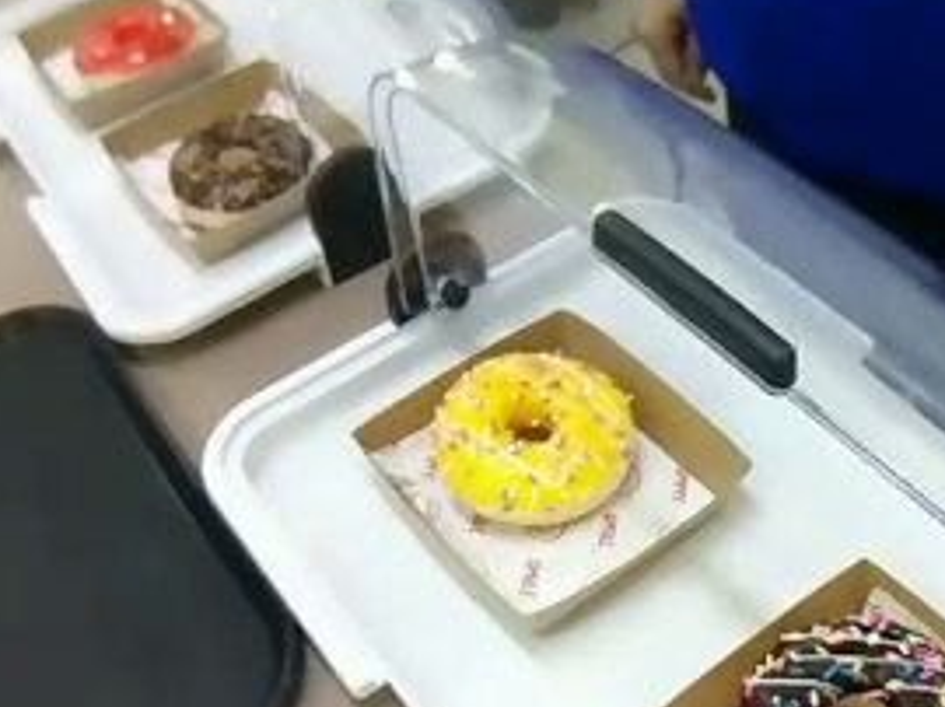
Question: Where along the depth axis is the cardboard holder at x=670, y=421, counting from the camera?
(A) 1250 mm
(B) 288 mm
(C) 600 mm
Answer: C

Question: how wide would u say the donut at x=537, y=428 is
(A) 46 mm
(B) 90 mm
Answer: B

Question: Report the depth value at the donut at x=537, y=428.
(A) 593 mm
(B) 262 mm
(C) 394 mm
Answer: A

